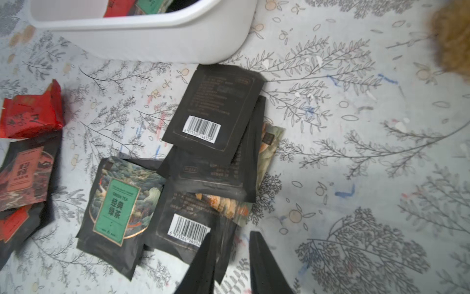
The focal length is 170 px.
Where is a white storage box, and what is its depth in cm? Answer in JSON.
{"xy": [199, 34], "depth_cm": 12.7}
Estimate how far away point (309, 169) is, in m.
0.130
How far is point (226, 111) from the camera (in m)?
0.143
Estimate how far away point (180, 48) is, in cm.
14.8
